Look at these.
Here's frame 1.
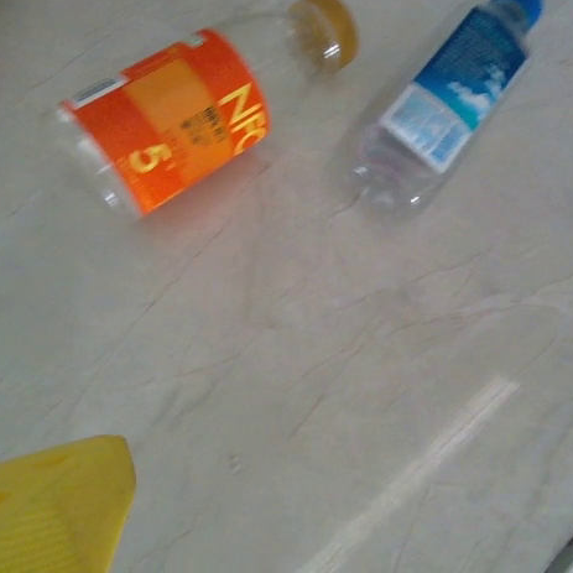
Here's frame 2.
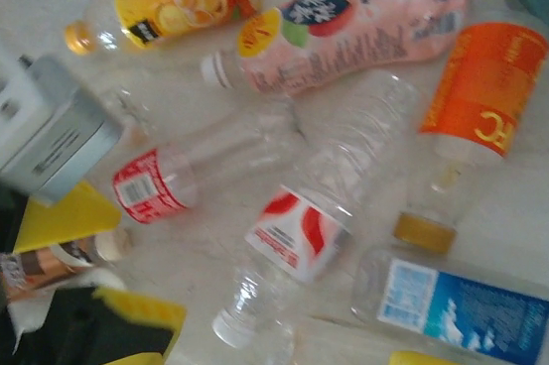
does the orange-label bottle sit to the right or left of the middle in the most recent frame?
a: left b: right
b

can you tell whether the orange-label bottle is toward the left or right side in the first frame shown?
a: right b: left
b

